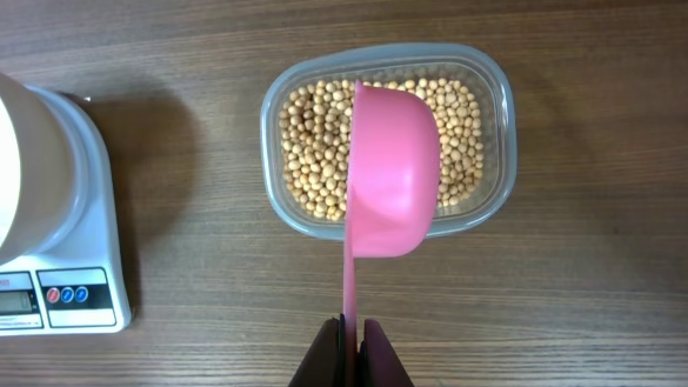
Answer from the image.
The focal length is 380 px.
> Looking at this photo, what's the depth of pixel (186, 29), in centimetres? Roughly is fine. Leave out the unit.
33
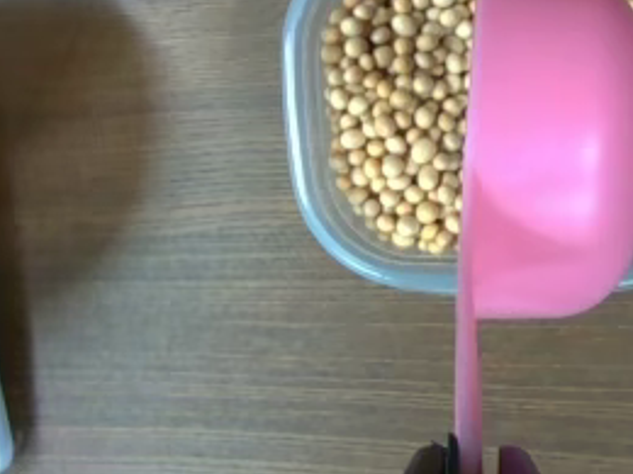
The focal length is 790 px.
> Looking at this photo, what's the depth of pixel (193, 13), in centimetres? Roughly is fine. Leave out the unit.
34
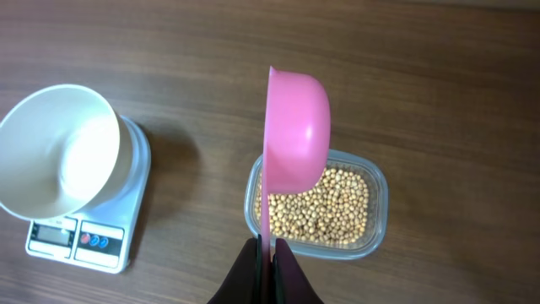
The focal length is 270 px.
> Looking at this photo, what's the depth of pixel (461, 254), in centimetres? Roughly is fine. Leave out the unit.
35
